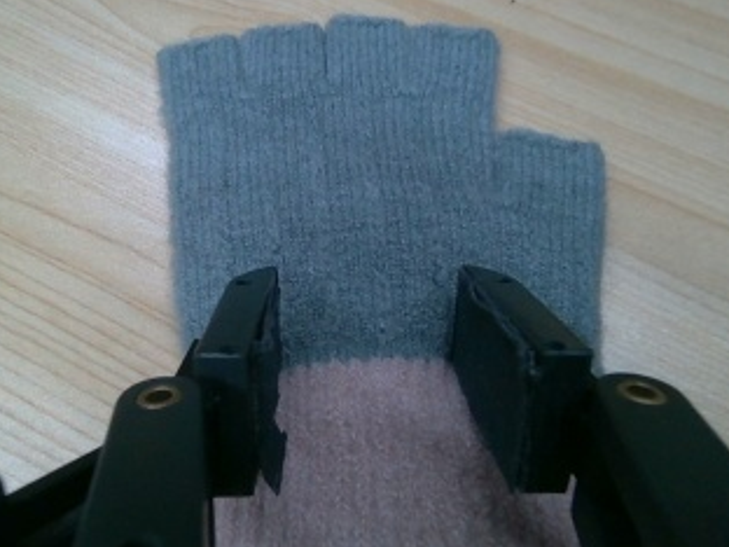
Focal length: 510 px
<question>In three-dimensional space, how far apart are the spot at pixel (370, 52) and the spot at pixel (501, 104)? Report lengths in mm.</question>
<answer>40 millimetres</answer>
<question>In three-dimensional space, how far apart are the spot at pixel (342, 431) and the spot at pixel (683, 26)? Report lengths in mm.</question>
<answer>154 millimetres</answer>
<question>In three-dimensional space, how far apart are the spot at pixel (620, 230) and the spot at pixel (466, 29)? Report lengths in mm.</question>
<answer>73 millimetres</answer>
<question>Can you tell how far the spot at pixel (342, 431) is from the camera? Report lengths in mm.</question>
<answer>113 millimetres</answer>
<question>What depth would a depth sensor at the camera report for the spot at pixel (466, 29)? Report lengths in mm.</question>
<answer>153 millimetres</answer>
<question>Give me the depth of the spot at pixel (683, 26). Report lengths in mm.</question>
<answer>158 millimetres</answer>
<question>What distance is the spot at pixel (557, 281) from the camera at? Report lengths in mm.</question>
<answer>125 millimetres</answer>
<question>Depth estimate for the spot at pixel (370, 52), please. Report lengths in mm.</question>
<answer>148 millimetres</answer>
